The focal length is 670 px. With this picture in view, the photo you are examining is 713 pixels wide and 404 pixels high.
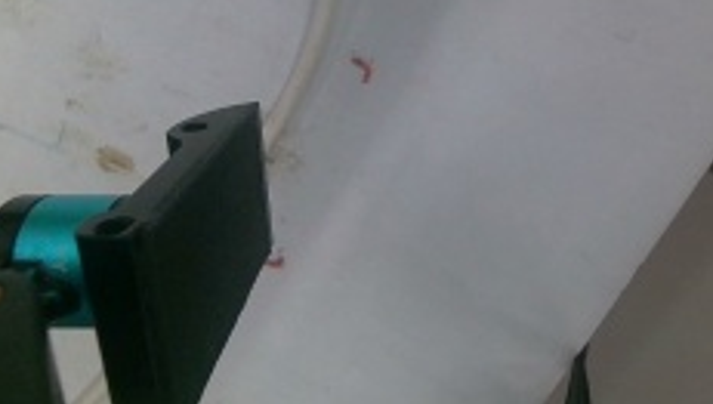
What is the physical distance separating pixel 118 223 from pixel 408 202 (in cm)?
21.2

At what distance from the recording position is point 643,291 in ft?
3.23

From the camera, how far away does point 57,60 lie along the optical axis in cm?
27.9

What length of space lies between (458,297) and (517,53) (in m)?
0.11

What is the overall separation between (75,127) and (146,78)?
3.9 cm

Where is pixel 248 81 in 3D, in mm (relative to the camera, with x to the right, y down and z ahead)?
(-42, -48, 272)

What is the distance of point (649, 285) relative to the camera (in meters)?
0.98

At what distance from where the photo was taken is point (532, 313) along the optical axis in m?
0.30

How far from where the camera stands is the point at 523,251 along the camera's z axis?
0.29 m

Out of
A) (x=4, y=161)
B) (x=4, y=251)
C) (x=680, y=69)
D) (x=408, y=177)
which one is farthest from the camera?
(x=4, y=161)

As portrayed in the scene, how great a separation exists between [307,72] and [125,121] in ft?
0.26

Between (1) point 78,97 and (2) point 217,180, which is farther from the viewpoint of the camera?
(1) point 78,97

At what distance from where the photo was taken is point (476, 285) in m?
0.30

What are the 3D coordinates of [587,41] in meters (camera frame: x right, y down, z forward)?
(0.090, -0.062, 0.247)

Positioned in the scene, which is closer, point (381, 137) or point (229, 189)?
point (229, 189)

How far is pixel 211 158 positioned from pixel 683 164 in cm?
23.0

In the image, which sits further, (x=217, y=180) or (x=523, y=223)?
(x=523, y=223)

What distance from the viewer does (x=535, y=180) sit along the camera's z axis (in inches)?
10.76

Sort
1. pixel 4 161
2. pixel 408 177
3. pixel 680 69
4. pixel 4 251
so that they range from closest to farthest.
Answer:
pixel 4 251, pixel 680 69, pixel 408 177, pixel 4 161

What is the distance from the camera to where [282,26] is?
0.26 metres

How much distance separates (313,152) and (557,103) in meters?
0.10

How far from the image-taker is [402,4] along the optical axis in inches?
9.88

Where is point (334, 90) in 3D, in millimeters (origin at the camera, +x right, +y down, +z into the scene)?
(-8, -45, 269)
